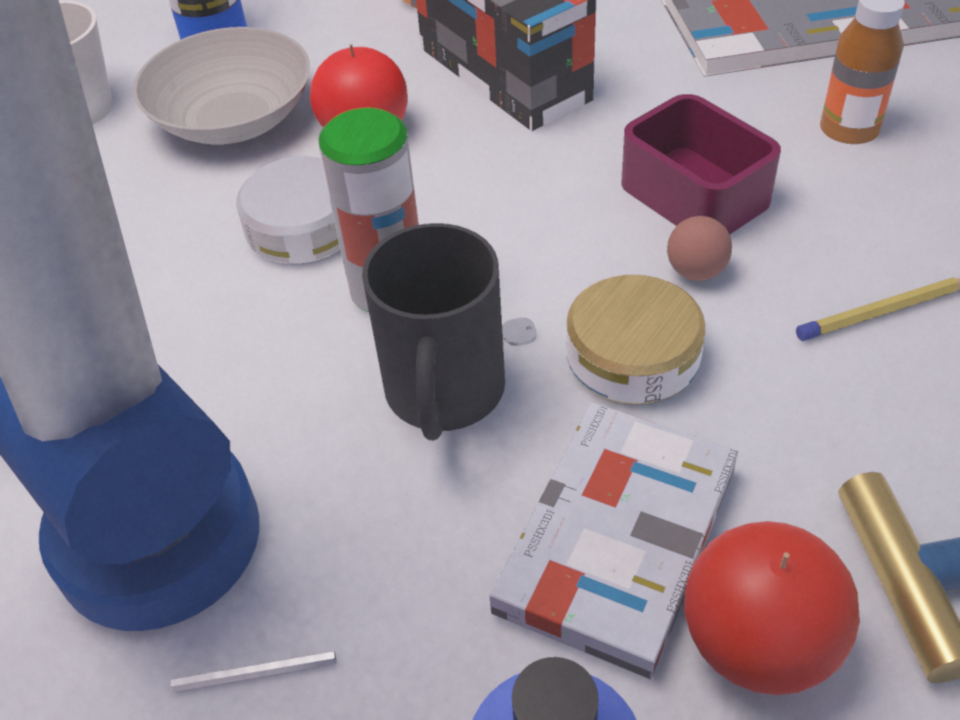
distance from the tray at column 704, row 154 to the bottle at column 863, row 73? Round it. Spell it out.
Twelve centimetres.
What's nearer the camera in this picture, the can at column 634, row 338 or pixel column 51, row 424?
Pixel column 51, row 424.
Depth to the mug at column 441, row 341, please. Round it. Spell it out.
Fifty-eight centimetres.
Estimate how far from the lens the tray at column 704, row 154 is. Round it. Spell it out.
Eighty centimetres.
